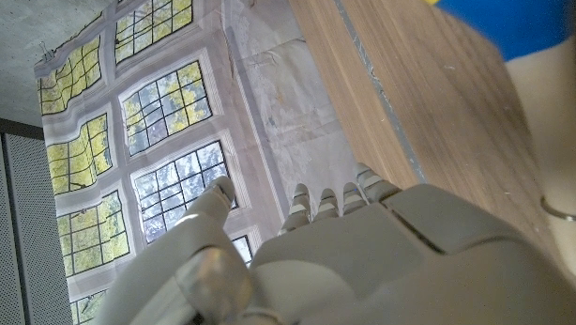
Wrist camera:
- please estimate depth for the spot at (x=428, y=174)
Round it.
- 21 cm
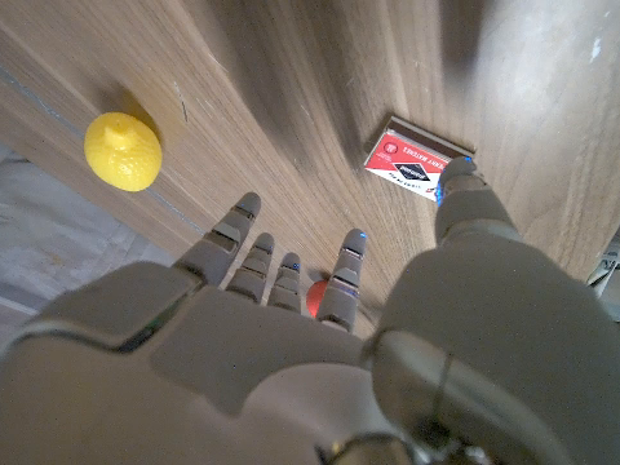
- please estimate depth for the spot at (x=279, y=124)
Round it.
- 21 cm
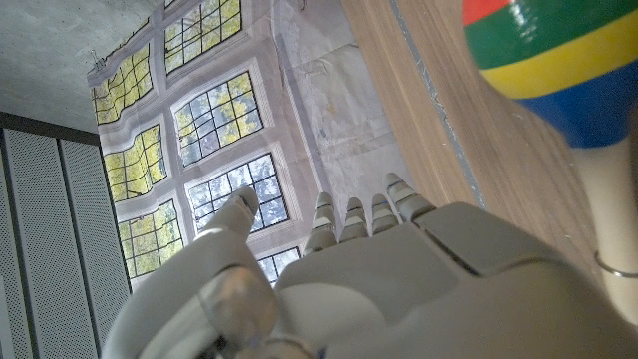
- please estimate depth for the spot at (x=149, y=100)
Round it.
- 71 cm
